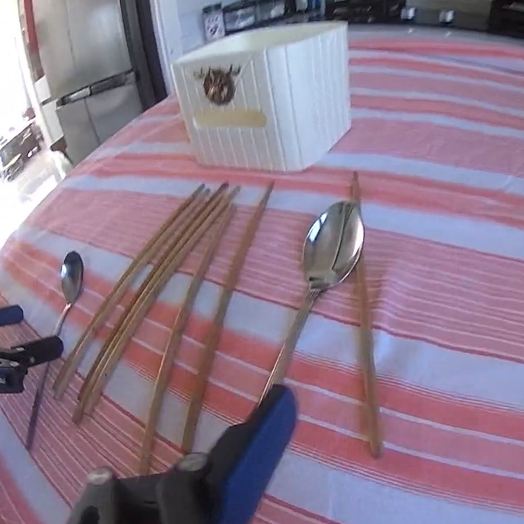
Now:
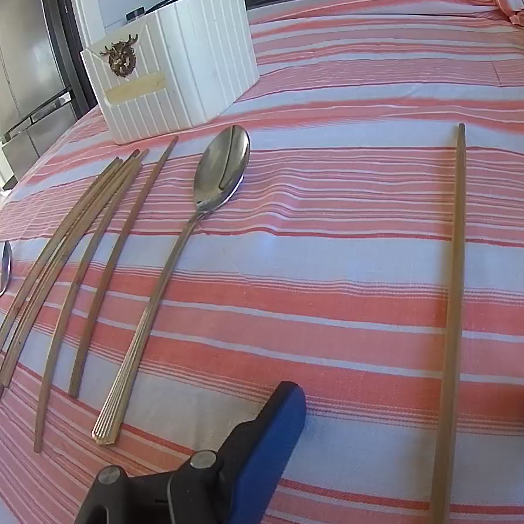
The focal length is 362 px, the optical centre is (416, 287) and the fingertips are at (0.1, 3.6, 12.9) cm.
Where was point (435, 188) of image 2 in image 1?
out of view
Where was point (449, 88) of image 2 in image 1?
out of view
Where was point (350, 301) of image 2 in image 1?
[462, 412]
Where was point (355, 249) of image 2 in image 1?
[464, 364]
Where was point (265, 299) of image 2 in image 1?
[388, 398]
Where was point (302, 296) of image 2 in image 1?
[423, 401]
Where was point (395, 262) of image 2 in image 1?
[496, 382]
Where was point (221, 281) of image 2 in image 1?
[344, 372]
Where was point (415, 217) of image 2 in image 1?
[511, 339]
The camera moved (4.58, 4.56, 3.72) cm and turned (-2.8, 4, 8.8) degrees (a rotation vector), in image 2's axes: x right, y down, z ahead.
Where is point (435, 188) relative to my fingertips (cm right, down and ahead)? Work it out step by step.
Same point in image 1: out of view, so can't triangulate
Depth ≈ 18.6 cm
Right of the camera ≈ 1.0 cm
Down from the camera ≈ -5.3 cm
Offset = (right, down, depth) - fingertips = (1.0, -5.3, 18.6) - (0.1, 3.6, 12.9) = (0.9, -8.9, 5.7) cm
Is that point where the fingertips would close? no
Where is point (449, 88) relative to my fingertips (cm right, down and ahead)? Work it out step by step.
Same point in image 1: out of view, so can't triangulate
Depth ≈ 26.8 cm
Right of the camera ≈ 2.8 cm
Down from the camera ≈ -16.6 cm
Offset = (right, down, depth) - fingertips = (2.8, -16.6, 26.8) - (0.1, 3.6, 12.9) = (2.7, -20.2, 13.9) cm
Is that point where the fingertips would close? no
